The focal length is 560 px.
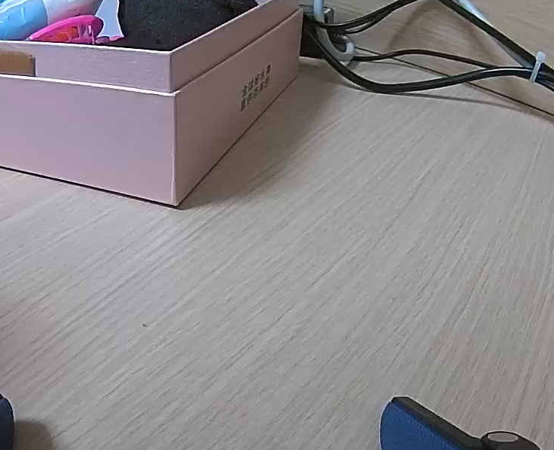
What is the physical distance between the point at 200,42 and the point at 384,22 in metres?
0.266

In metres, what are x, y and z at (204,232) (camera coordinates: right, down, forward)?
(-0.029, 0.003, 0.227)

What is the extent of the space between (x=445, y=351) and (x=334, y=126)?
0.178 meters

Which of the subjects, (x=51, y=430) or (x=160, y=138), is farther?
(x=160, y=138)

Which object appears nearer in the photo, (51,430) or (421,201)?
(51,430)

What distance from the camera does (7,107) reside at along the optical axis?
23.5cm

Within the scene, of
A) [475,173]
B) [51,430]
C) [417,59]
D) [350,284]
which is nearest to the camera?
[51,430]

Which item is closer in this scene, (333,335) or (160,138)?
(333,335)

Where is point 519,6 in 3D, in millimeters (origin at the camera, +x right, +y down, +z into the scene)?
(187, -166, 374)

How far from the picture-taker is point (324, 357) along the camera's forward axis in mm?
177

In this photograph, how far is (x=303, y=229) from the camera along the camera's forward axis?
0.775ft

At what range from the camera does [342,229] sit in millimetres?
239

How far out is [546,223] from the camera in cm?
26.2

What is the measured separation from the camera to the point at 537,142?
350 millimetres

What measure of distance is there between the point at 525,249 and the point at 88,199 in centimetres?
19.9

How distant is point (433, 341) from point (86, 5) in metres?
0.256

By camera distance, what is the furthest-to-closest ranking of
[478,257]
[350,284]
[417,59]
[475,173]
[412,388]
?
1. [417,59]
2. [475,173]
3. [478,257]
4. [350,284]
5. [412,388]

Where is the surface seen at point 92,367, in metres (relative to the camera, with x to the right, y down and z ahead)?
(-0.057, 0.044, 0.163)

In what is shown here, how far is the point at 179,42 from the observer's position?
295 millimetres

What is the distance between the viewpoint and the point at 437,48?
16.90 inches

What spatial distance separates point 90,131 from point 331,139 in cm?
13.7

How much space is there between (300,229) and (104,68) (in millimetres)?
104

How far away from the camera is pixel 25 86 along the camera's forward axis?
0.226 m
